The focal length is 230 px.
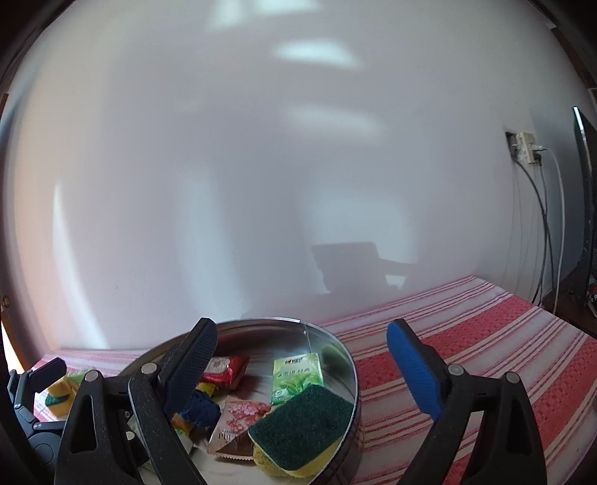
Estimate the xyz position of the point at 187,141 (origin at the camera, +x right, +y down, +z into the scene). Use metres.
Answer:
(-0.135, -0.142, 0.252)

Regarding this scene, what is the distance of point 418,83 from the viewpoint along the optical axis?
243mm

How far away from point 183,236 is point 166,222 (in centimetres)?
3.0

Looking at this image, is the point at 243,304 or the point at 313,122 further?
the point at 243,304

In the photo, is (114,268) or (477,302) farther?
(114,268)

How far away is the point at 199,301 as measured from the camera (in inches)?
11.70

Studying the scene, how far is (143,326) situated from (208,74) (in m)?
0.387

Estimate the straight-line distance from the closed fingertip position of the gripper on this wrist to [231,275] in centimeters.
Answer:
18.3

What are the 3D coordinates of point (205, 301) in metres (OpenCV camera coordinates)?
(-0.120, 0.066, 0.298)

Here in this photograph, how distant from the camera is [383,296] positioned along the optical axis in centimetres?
31.6

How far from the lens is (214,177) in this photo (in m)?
0.266

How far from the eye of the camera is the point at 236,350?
0.757 ft

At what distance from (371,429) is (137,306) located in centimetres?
34.6

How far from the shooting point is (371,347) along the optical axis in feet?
0.794

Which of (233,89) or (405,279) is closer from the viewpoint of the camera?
(233,89)

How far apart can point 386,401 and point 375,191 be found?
0.795ft

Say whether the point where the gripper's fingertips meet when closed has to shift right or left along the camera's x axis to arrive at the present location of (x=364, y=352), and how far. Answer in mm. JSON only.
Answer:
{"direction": "right", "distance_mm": 79}

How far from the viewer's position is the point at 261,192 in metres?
0.274

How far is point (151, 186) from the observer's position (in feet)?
0.853

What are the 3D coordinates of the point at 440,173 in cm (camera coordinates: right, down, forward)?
(21.5, -11.6, 27.7)

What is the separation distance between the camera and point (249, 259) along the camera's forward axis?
291 mm

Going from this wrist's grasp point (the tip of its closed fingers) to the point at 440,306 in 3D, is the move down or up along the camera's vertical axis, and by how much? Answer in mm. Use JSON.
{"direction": "down", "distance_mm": 37}

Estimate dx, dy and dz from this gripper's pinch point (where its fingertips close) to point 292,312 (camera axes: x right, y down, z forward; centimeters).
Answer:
(-0.2, 4.4, 18.2)

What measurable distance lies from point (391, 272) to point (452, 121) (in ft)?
0.861

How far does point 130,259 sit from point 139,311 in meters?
0.085
